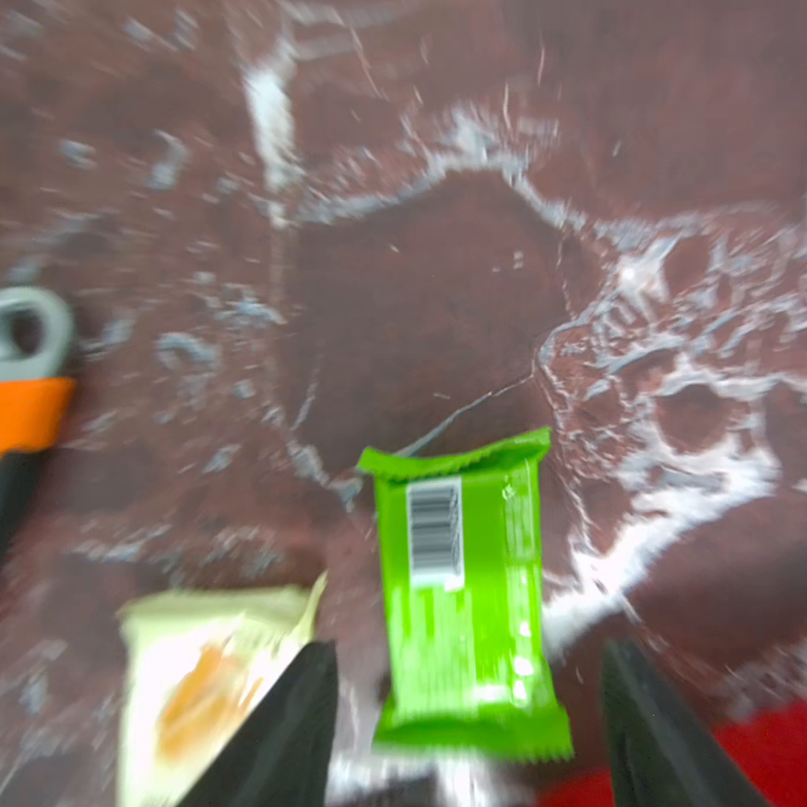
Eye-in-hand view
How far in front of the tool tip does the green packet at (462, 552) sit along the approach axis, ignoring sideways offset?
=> 1.5 in.
